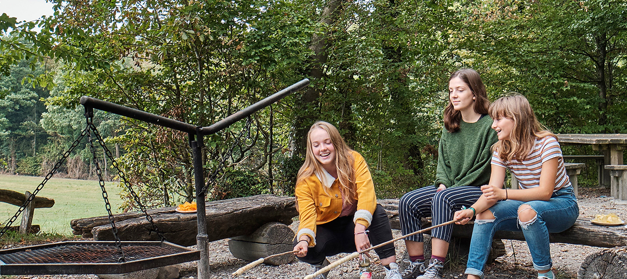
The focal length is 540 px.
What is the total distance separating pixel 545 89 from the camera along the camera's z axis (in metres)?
10.6

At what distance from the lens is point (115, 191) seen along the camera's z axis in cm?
1171

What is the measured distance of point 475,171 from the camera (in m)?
3.45

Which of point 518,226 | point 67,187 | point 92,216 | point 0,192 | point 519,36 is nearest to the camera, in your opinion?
point 518,226

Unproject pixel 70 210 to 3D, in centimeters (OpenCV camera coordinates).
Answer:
(-452, 131, 1031)

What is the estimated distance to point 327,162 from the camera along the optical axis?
3465 millimetres

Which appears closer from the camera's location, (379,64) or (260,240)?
(260,240)

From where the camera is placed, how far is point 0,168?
6.81m

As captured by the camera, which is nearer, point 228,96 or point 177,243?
point 177,243

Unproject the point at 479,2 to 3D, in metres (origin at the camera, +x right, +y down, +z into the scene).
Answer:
(2.29, -1.88, 7.43)

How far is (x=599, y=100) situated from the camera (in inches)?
429

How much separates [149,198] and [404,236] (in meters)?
5.15

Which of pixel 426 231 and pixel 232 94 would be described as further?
pixel 232 94

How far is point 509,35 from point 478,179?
7568 mm

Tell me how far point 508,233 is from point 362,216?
3.36ft

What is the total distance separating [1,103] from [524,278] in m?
19.6

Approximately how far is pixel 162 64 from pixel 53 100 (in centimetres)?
171

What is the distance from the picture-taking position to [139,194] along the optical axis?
773 cm

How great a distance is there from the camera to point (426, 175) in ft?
30.4

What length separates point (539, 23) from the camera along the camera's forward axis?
10.7m

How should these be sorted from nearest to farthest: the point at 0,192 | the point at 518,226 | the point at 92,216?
the point at 518,226 → the point at 92,216 → the point at 0,192

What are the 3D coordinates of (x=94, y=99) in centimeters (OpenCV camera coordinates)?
(-102, -18, 258)

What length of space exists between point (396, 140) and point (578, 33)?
4.91 metres
